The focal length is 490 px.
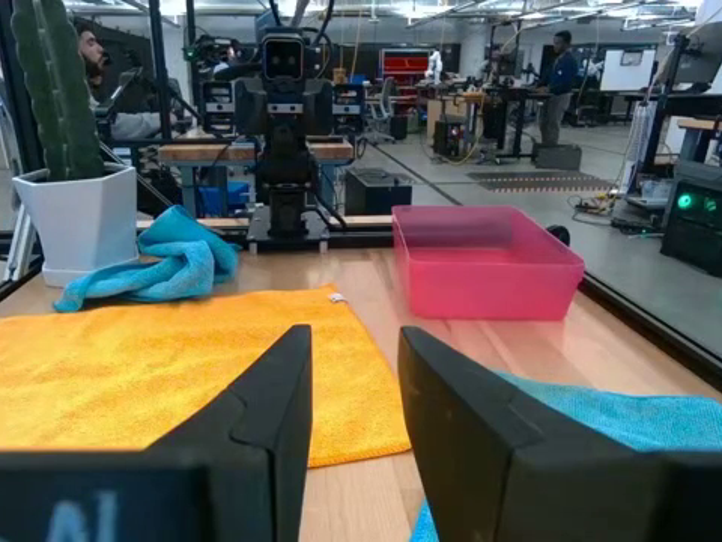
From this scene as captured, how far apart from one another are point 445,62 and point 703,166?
2470 millimetres

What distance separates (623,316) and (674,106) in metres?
2.893

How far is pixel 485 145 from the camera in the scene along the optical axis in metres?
4.825

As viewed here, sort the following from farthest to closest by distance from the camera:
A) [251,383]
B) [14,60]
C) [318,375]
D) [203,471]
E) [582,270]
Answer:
[14,60] → [582,270] → [318,375] → [251,383] → [203,471]

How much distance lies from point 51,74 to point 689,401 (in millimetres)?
690

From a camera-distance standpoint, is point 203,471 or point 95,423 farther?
point 95,423

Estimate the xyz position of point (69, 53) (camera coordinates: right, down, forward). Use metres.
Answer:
(-0.337, -0.252, 0.542)

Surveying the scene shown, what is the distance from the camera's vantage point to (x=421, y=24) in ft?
15.260

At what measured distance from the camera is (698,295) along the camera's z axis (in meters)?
2.714

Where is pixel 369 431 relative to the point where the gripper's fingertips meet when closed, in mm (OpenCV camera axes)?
(4, 98, 251)

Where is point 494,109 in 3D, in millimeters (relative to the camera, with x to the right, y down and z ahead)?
(1229, -1507, 4709)

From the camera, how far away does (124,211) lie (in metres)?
0.620

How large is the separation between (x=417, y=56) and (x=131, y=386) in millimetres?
4837

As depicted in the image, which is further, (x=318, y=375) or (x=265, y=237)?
(x=265, y=237)

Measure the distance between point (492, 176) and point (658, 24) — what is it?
2017 mm

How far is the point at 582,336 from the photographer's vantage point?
1.660 ft

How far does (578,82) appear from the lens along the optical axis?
4.589 m

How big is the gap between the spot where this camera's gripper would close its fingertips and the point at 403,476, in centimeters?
24.3

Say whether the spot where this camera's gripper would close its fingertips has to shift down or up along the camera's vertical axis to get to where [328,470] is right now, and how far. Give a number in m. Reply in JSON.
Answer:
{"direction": "down", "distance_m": 0.112}

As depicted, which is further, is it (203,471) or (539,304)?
(539,304)

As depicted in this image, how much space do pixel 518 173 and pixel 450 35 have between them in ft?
4.871

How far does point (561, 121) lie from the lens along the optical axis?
15.349ft

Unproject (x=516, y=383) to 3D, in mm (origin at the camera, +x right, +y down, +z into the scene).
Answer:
(128, 93, 420)

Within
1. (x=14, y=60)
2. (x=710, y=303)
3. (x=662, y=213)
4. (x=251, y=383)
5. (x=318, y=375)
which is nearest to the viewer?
(x=251, y=383)

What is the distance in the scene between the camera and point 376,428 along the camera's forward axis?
0.363m

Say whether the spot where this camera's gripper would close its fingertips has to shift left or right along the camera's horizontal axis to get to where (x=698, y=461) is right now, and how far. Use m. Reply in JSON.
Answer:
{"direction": "right", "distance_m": 0.023}

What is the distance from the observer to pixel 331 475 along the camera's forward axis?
32.0cm
